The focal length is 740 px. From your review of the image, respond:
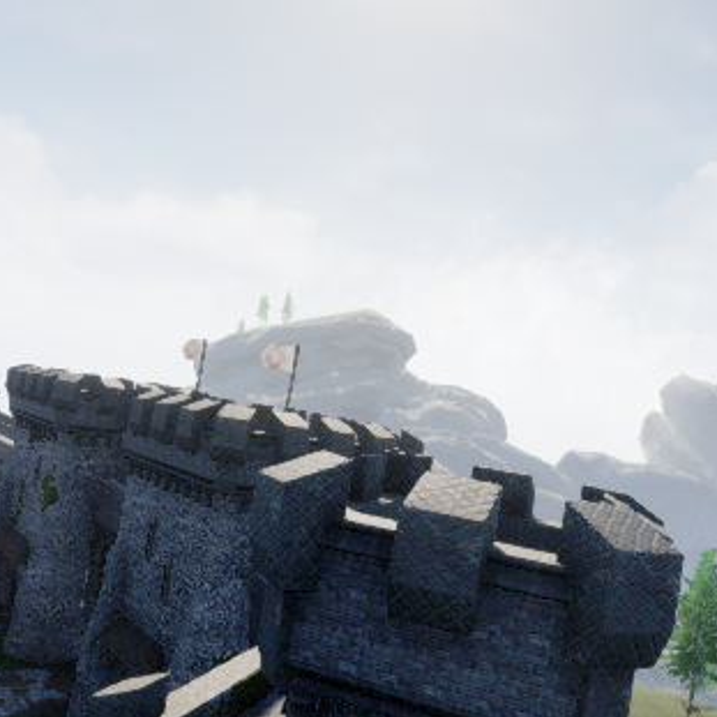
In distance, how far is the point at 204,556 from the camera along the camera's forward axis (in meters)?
30.5

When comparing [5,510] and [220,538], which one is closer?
[220,538]

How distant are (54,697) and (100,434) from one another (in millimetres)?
15445

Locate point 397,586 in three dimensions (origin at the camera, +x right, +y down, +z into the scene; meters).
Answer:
(0.61, 3.64, 11.34)

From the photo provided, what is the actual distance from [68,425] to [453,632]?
38548mm

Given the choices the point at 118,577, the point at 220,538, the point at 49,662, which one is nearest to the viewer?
the point at 220,538

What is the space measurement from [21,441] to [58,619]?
1333 centimetres

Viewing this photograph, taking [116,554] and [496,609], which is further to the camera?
[116,554]

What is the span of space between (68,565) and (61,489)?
4.69 m

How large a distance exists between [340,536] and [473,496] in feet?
7.74

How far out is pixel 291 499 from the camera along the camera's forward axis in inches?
475

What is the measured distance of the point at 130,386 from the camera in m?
58.0

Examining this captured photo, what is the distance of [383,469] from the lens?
51.8ft

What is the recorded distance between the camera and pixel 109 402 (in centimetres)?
4603

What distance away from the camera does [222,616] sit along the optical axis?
2937 cm

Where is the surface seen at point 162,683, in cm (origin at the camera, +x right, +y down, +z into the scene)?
(-450, 755, 1644)

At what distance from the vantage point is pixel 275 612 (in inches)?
490

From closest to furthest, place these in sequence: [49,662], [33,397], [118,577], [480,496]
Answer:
[480,496], [118,577], [49,662], [33,397]

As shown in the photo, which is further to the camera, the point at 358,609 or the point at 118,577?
the point at 118,577

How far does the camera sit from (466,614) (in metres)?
11.0

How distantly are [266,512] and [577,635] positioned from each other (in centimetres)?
533

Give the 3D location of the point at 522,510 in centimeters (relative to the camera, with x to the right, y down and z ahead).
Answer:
(368, 352, 1640)

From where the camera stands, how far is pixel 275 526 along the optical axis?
12.0 m
